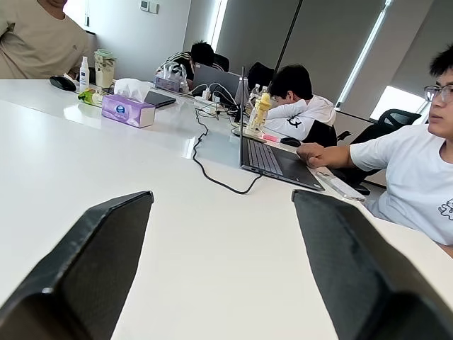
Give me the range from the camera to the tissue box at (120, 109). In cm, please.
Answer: About 64.7 cm.
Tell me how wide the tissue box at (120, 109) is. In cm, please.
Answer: About 7.4 cm.
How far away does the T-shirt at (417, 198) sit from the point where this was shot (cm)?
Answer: About 72.7 cm.
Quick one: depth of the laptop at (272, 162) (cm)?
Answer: About 70.8 cm.
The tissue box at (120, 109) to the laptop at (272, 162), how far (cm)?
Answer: About 49.9 cm.
